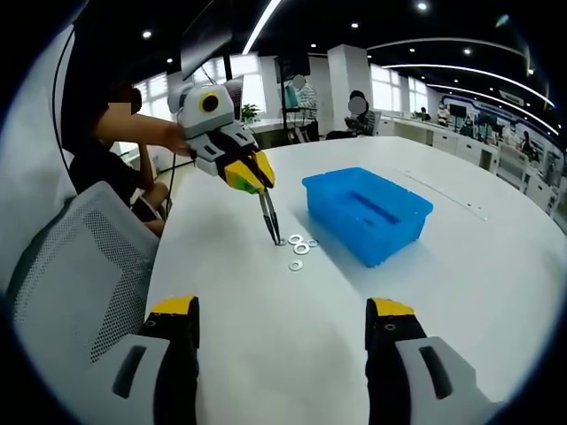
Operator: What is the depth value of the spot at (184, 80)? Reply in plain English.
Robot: The camera is 79.5 centimeters from the spot at (184, 80).
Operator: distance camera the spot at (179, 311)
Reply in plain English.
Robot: Estimated at 8.4 centimeters.
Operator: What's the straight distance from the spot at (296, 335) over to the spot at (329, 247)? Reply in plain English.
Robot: Approximately 12.0 centimeters.
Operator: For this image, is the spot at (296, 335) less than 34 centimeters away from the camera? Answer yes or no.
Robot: Yes
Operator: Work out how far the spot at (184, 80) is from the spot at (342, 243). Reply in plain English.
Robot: It's about 124.0 centimeters.
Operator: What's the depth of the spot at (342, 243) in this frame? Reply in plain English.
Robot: Its depth is about 23.0 centimeters.
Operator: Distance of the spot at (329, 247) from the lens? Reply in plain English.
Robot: I'd say 22.8 centimeters.
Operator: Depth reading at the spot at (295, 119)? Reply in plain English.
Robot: 209.3 centimeters or so.
